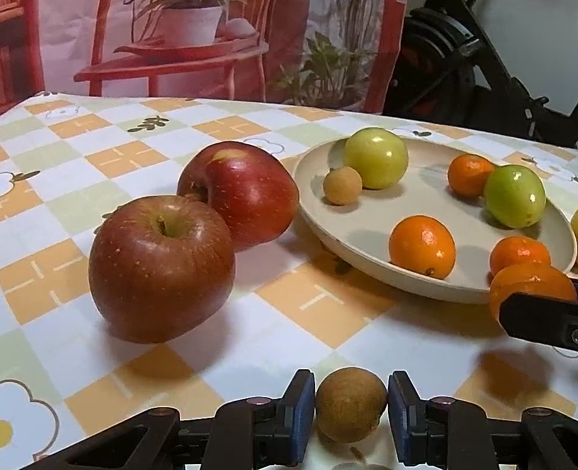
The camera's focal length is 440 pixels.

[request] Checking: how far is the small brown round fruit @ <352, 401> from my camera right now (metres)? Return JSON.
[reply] {"result_m": 0.140}
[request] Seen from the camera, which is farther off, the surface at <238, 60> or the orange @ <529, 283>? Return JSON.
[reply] {"result": "surface at <238, 60>"}
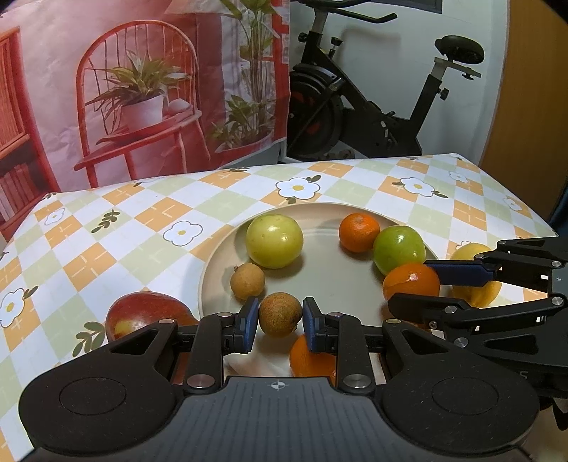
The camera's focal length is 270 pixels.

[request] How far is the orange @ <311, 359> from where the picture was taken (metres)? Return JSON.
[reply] {"result_m": 0.131}
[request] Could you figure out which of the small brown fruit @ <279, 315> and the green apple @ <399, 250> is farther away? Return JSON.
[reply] {"result": "green apple"}
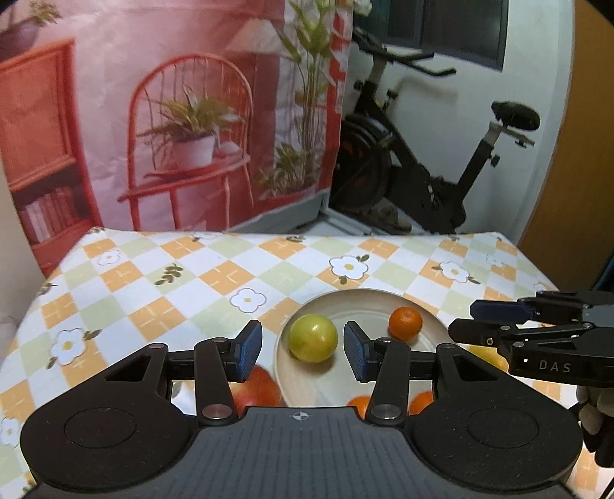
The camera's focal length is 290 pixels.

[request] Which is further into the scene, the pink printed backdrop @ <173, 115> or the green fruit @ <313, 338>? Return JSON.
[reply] {"result": "pink printed backdrop"}
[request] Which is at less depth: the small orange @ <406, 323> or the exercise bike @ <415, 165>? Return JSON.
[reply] {"result": "small orange"}
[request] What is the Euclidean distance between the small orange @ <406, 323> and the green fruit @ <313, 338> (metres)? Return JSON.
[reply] {"result_m": 0.110}
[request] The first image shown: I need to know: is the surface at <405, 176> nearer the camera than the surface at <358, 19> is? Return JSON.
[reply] {"result": true}
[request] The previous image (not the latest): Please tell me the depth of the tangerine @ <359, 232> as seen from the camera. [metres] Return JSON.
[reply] {"result_m": 0.227}
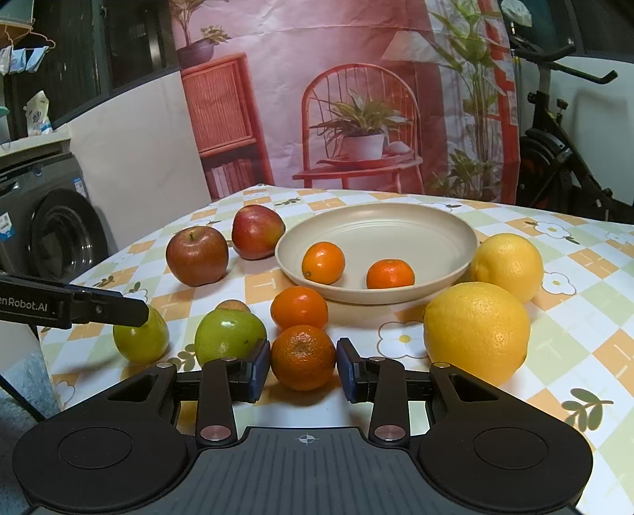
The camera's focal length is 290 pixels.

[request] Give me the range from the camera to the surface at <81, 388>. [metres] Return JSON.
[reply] {"result_m": 0.188}
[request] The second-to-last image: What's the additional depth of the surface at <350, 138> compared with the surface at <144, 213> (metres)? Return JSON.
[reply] {"result_m": 0.555}
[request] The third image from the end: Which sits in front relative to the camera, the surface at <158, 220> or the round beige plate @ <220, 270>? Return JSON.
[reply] {"result": "round beige plate @ <220, 270>"}
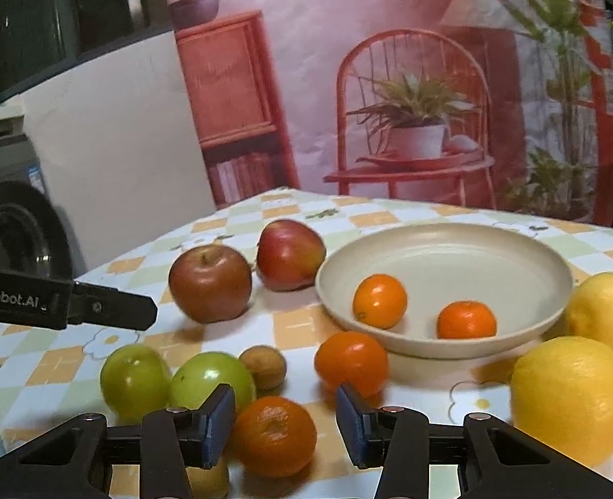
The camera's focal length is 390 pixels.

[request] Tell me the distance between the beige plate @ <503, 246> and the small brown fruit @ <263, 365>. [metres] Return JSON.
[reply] {"result_m": 0.243}
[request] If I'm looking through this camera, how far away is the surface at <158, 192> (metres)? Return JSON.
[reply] {"result_m": 1.244}
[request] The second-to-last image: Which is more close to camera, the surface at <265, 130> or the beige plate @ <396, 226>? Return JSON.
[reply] {"result": "beige plate @ <396, 226>"}
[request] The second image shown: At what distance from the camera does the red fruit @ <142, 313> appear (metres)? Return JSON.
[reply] {"result_m": 0.131}
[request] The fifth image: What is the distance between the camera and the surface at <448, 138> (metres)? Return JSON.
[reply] {"result_m": 0.947}
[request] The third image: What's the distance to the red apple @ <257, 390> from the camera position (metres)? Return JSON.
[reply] {"result_m": 0.201}
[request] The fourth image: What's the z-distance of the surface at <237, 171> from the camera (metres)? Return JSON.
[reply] {"result_m": 0.885}
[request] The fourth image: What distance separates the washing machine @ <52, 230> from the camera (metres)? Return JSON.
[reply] {"result_m": 0.882}
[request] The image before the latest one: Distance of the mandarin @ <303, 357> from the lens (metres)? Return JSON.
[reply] {"result_m": 0.132}
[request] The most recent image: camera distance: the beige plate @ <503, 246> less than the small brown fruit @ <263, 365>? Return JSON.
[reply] {"result": false}
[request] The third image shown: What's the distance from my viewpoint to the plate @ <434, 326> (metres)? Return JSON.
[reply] {"result_m": 0.303}
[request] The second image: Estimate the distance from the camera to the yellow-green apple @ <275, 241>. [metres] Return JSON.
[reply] {"result_m": 0.209}
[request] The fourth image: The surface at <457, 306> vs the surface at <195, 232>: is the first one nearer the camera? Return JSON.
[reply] {"result": true}
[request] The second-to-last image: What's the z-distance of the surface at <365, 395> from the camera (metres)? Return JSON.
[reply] {"result_m": 0.097}
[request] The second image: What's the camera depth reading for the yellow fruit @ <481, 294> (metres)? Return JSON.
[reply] {"result_m": 0.162}
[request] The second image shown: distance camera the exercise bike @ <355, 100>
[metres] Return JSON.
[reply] {"result_m": 1.054}
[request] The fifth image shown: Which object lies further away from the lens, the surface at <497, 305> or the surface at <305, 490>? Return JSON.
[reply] {"result": "surface at <497, 305>"}
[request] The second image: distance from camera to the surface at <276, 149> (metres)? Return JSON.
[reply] {"result_m": 1.276}
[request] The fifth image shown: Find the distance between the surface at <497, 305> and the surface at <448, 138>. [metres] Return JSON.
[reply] {"result_m": 0.788}
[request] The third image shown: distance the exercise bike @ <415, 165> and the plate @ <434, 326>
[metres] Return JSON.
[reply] {"result_m": 0.929}
